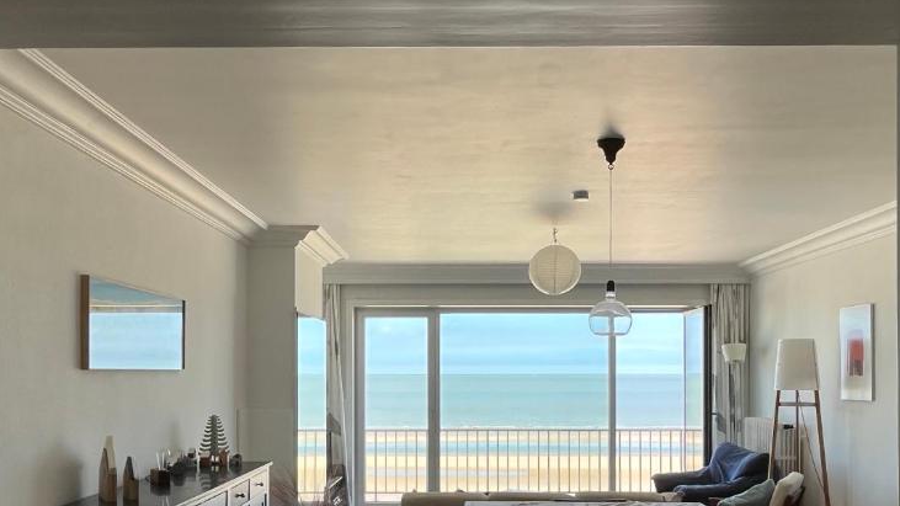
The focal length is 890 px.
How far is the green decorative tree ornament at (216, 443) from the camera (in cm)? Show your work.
Edge pixels: (214, 413), (213, 467)
Real size ≈ 31.5 cm
Apparent size = √((214 - 213)² + (467 - 413)²) = 54 px
Distance from the camera = focal length × real size / apparent size = 890 × 31.5 / 54 = 519.2 cm
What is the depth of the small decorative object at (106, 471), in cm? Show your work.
Edge pixels: (107, 436), (107, 505)
Real size ≈ 30.2 cm
Apparent size = 505 - 436 = 69 px
Distance from the camera = focal length × real size / apparent size = 890 × 30.2 / 69 = 389.5 cm
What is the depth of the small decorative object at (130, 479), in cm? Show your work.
Edge pixels: (129, 457), (129, 505)
Real size ≈ 23.0 cm
Apparent size = 505 - 457 = 48 px
Distance from the camera = focal length × real size / apparent size = 890 × 23.0 / 48 = 426.5 cm
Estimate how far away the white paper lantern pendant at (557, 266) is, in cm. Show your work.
Edge pixels: (572, 249), (539, 292)
Real size ≈ 29.4 cm
Apparent size = √((572 - 539)² + (292 - 249)²) = 54 px
Distance from the camera = focal length × real size / apparent size = 890 × 29.4 / 54 = 484.6 cm
